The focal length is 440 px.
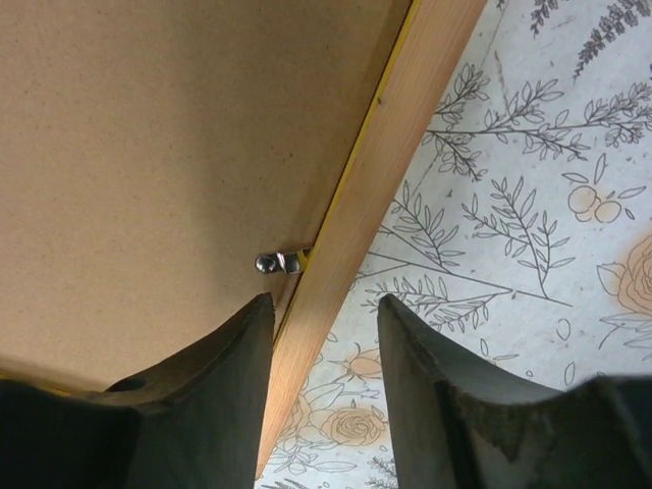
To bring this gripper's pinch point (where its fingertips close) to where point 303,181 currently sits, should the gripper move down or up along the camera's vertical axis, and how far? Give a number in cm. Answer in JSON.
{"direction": "up", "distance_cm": 3.9}

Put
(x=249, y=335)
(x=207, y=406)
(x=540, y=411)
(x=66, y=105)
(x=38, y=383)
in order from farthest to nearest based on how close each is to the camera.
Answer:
(x=38, y=383), (x=66, y=105), (x=249, y=335), (x=207, y=406), (x=540, y=411)

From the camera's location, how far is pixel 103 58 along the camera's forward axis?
120mm

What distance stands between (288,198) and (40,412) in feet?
0.356

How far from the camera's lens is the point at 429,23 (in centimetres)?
11.4

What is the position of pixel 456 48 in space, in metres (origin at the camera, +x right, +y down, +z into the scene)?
(0.035, -0.052, 0.117)

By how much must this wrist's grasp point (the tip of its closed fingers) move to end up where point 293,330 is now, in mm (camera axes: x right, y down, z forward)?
(-11, 12, 13)

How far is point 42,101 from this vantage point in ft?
0.413

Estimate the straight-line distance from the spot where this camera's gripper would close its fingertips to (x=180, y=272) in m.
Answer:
0.051

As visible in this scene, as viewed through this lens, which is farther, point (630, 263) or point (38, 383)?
point (38, 383)

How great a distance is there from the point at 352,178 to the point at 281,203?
2.4 cm

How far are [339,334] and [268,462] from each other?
0.088 metres

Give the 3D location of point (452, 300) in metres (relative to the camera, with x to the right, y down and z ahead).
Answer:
(0.047, 0.021, 0.163)

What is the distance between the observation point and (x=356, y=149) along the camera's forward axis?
0.130 m

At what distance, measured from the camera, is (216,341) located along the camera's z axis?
99mm

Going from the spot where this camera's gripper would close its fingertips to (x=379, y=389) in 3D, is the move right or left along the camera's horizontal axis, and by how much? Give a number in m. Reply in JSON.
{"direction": "right", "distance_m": 0.023}

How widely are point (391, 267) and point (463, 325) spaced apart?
3.9cm

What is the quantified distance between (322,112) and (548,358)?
0.132 meters

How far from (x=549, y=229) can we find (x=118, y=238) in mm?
145

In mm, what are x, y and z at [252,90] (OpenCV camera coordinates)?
(-21, -43, 123)

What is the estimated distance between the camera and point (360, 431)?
201 mm

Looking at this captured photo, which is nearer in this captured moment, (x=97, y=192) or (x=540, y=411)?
(x=540, y=411)

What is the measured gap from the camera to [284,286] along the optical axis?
0.507ft

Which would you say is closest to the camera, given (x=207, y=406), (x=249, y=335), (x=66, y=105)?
(x=207, y=406)

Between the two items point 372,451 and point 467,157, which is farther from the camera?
point 372,451

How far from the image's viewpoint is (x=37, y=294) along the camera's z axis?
6.23 inches

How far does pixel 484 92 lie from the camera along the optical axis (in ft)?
0.419
